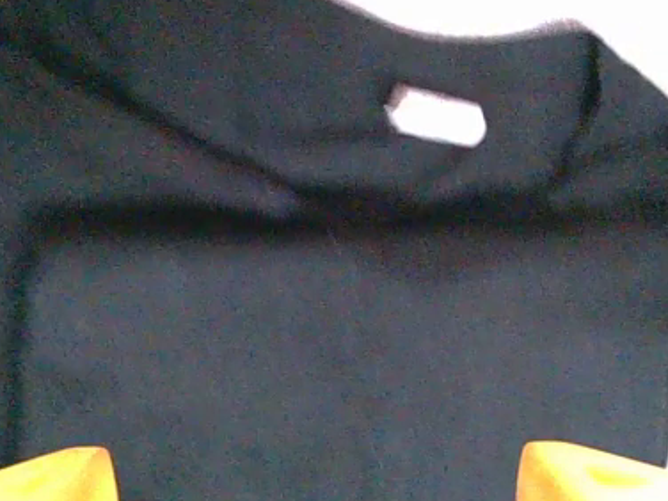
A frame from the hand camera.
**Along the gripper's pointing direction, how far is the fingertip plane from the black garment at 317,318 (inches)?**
3.7 inches.

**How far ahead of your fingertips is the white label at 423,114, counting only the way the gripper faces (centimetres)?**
15.3 centimetres.

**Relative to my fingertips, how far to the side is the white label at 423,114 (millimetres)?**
37 millimetres right.

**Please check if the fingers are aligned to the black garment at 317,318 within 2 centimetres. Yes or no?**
No.

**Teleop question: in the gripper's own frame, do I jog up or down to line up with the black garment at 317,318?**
Down.

